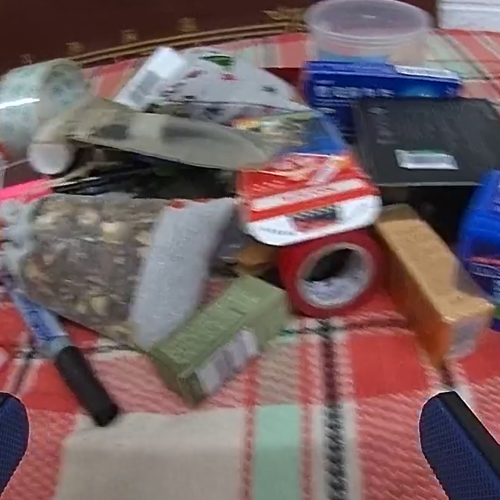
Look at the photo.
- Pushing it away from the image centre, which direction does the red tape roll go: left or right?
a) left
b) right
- b
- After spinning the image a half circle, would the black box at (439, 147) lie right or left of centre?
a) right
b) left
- b
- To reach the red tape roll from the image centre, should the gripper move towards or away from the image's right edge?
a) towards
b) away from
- a
